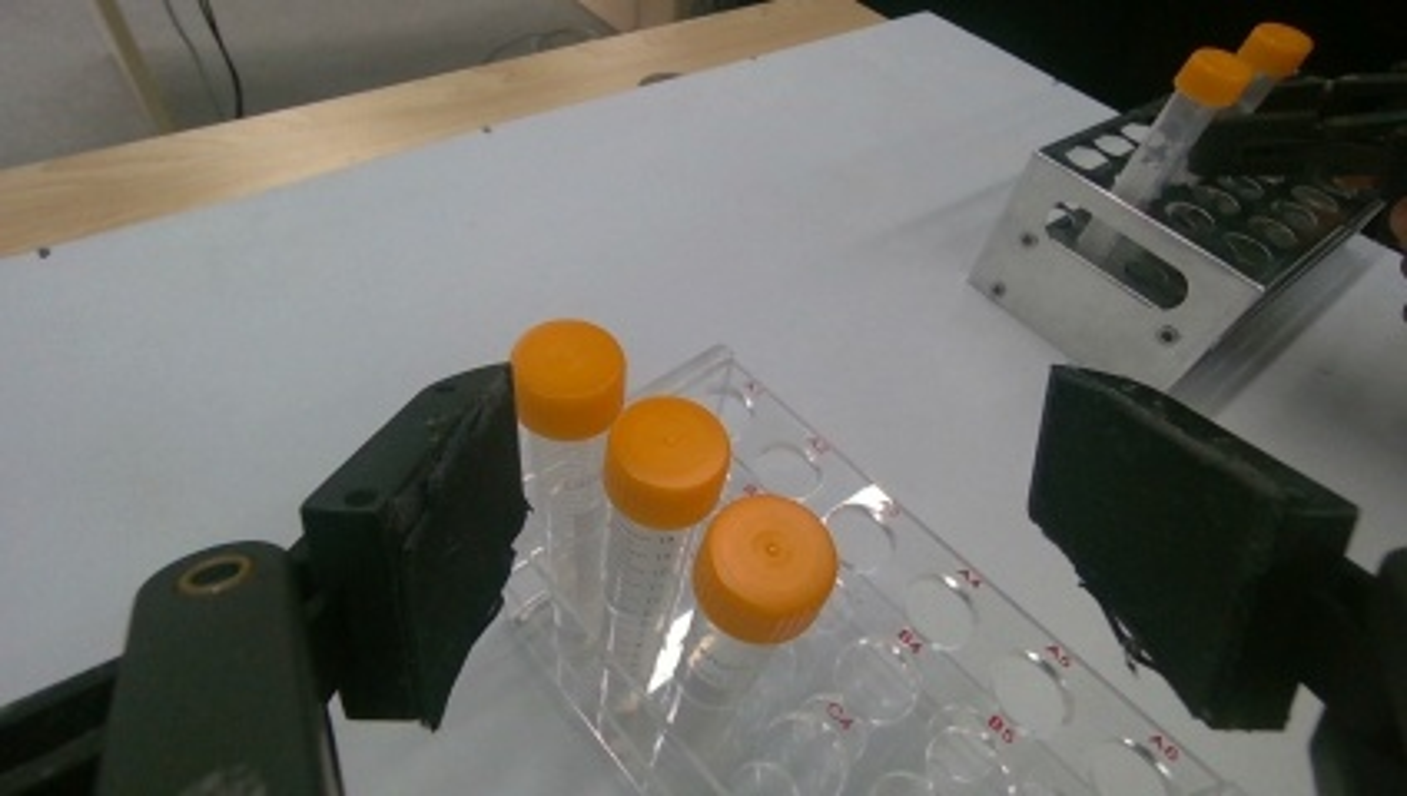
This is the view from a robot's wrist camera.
Width-wise, the orange cap at pixel x=764, y=565 comes in at 2.0 cm.
From the lens, the orange cap at pixel x=764, y=565 is about 10.7 cm away.
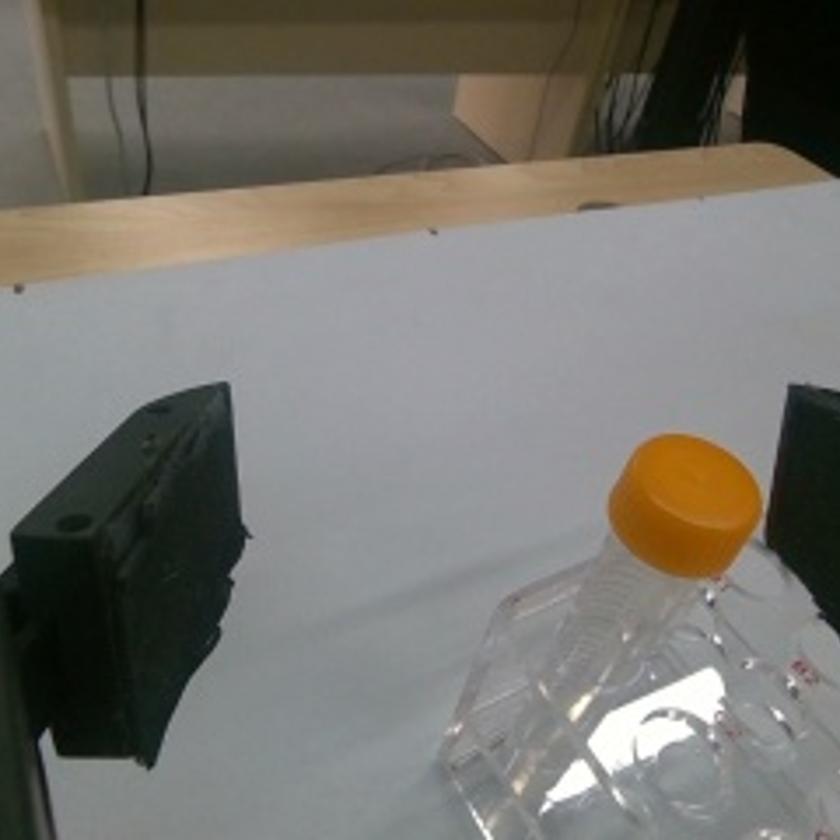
From the lens, the orange cap at pixel x=687, y=495 is about 11.2 cm away.
